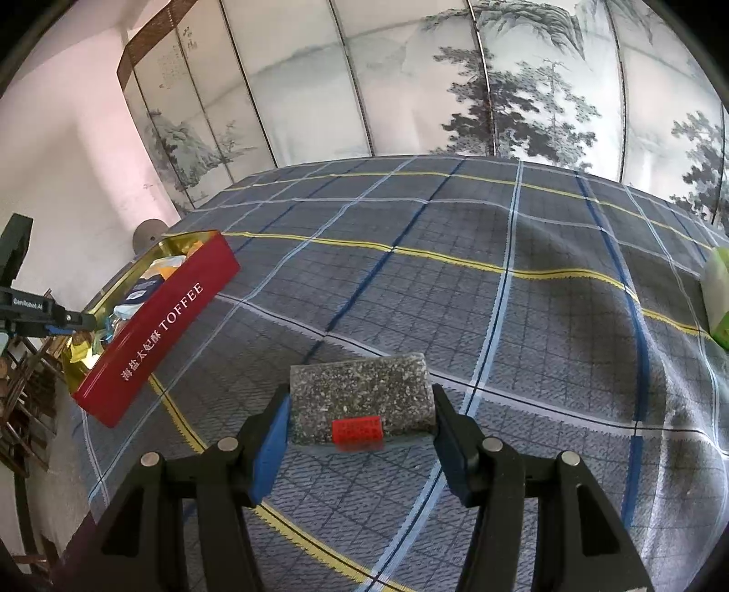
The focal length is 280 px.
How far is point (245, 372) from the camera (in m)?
0.178
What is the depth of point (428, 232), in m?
0.254
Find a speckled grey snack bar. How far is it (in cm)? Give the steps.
Position in the image: (360, 396)
Edges: (291, 406), (433, 392)
Size in the image = √((433 − 291)² + (406 − 392)²) = 143 px
Real size ≈ 5.3 cm
Distance from the camera = focal length × real size / size in the image = 280 × 5.3 / 143 = 10.4 cm
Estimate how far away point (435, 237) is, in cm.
24.5
